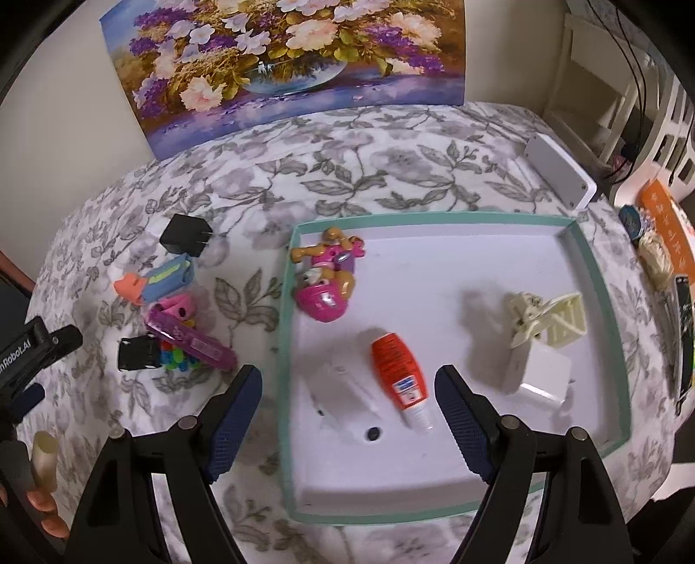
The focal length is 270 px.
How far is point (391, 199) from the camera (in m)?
0.257
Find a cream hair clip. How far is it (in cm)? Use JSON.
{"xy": [547, 317], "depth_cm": 13.4}
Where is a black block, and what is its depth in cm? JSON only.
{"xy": [137, 354], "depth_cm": 19.4}
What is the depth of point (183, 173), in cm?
34.5
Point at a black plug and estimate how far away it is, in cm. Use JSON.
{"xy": [185, 234], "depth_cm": 24.5}
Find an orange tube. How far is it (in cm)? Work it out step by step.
Location: (402, 378)
Opposite edges: (385, 393), (422, 374)
Span in pixels = sqrt((422 - 385)**2 + (393 - 374)**2) = 42 px
Actual span ~ 2.8 cm
Depth = focal length * actual span / span in pixels = 270 * 2.8 / 42 = 18.0 cm
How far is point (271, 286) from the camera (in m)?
0.234
